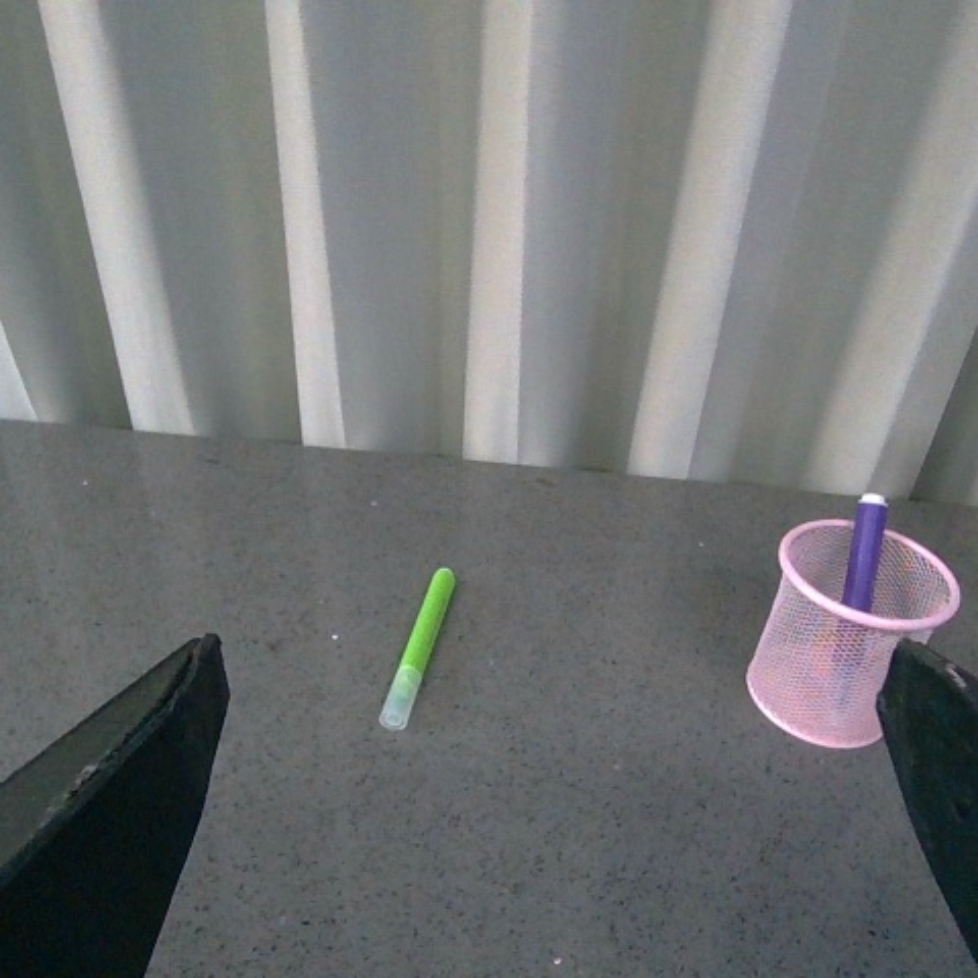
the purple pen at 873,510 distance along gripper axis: 31.1 centimetres
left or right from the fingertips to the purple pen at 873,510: Right
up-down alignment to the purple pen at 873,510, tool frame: Down: 16.2 centimetres
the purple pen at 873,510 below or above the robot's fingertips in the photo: Above
